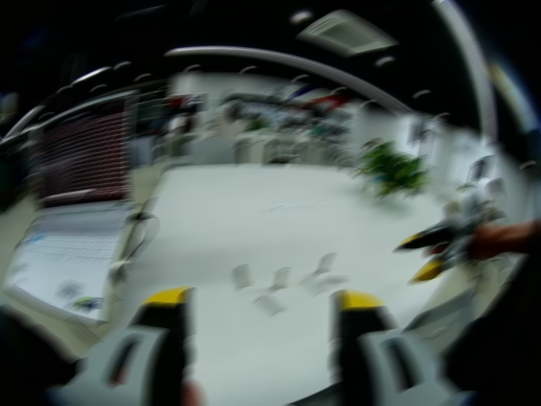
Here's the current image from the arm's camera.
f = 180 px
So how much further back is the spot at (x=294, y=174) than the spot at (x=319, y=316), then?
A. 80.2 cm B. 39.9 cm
A
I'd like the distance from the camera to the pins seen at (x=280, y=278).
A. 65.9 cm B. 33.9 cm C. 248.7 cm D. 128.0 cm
B
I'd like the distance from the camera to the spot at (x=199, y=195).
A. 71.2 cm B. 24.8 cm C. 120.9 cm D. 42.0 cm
A
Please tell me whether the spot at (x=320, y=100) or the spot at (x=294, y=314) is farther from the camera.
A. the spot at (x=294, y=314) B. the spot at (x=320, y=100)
B
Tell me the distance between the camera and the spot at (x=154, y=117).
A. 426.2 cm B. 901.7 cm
A
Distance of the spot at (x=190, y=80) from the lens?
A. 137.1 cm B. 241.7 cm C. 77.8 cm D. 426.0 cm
D
